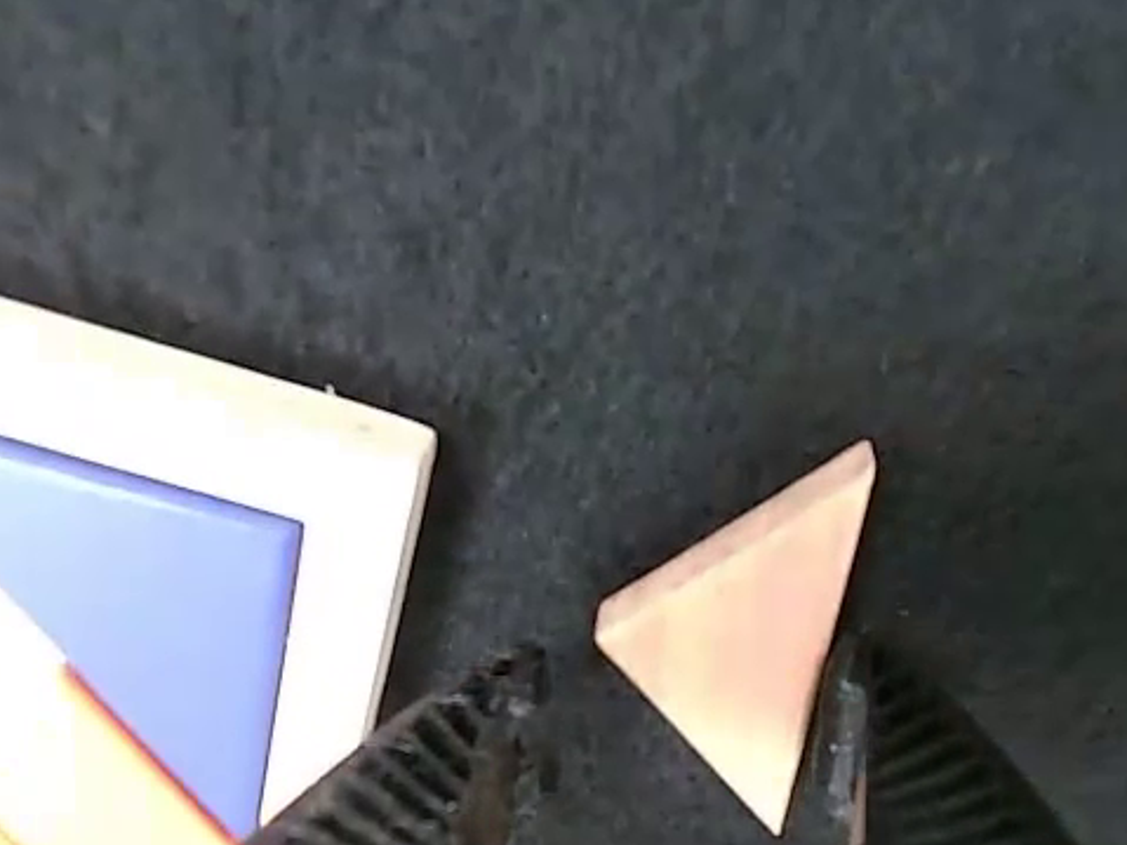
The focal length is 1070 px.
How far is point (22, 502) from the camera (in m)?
0.110
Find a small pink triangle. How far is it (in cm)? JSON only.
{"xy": [747, 624], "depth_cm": 11.9}
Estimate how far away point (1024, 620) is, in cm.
12.1
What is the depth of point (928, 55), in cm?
9.3
